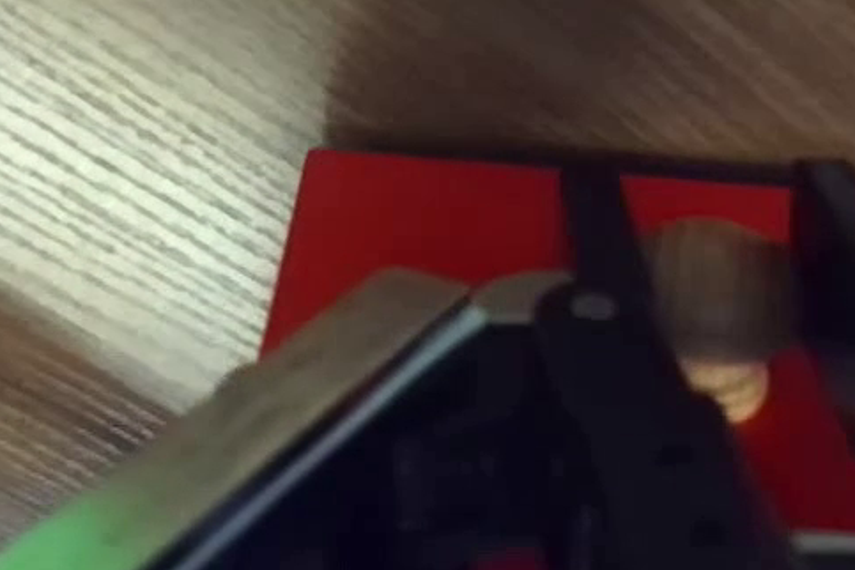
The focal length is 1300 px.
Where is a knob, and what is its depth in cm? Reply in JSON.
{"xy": [724, 292], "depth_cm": 15.9}
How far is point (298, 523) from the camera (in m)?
0.10
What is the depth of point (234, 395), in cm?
11.2
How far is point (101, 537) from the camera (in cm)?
9.4
